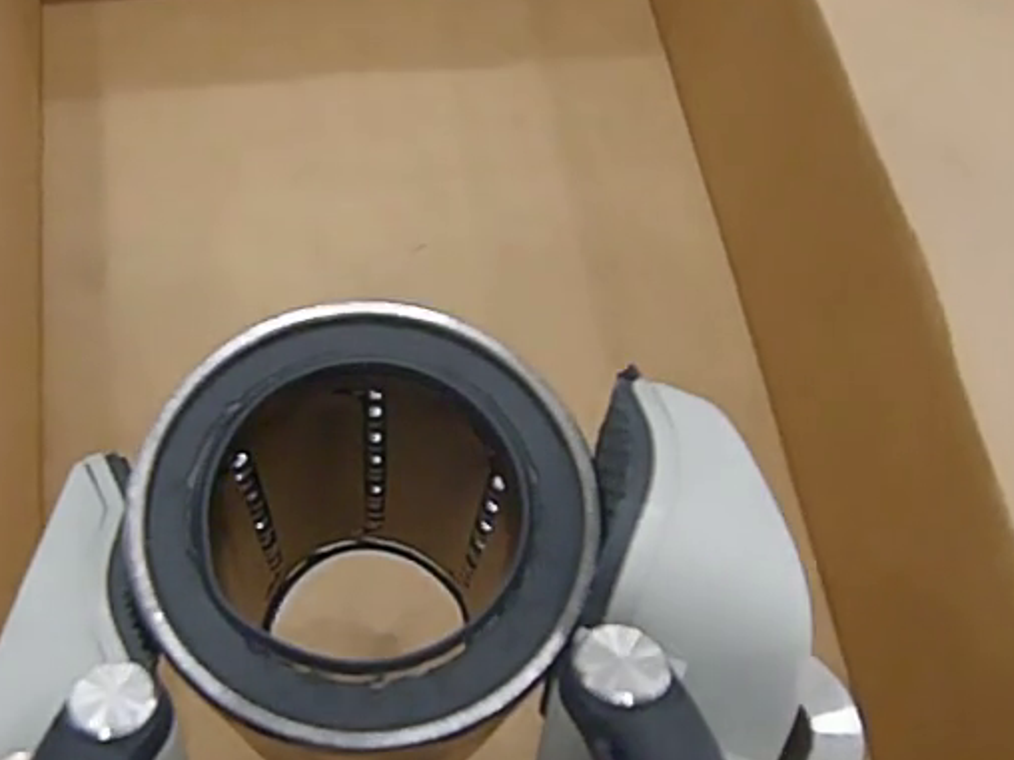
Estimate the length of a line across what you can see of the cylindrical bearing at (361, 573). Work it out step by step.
Actual size: about 5.1 cm
Edge pixels: (361, 302), (361, 755)
Size in pixels = 755 - 302 = 453 px
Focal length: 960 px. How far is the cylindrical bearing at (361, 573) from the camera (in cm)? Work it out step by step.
Depth = focal length * actual size / size in pixels = 960 * 5.1 / 453 = 10.8 cm
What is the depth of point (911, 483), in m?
0.218
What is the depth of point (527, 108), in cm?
30.2
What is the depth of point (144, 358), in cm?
26.5
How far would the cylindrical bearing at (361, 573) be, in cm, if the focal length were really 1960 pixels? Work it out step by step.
Depth = focal length * actual size / size in pixels = 1960 * 5.1 / 453 = 22.1 cm
